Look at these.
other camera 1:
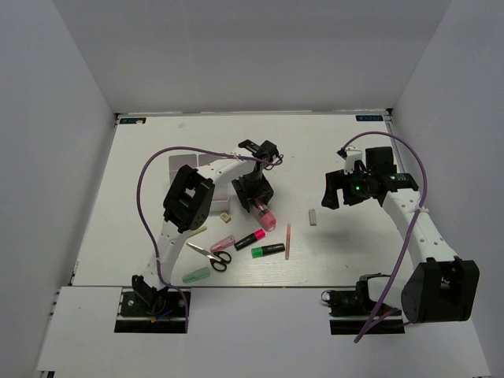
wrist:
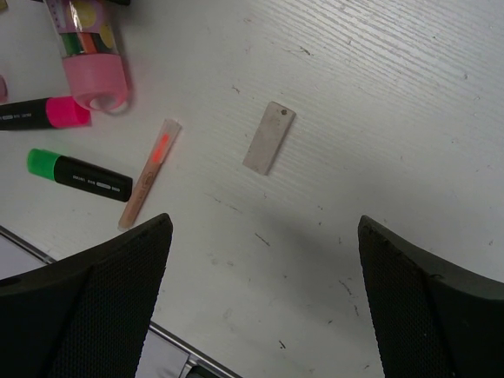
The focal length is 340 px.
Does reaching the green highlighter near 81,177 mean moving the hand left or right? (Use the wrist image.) Left
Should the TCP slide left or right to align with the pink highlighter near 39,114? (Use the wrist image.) Left
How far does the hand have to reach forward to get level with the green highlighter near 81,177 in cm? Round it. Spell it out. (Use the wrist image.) Twelve centimetres
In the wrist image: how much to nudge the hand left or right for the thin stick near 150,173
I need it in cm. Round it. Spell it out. Left eleven centimetres
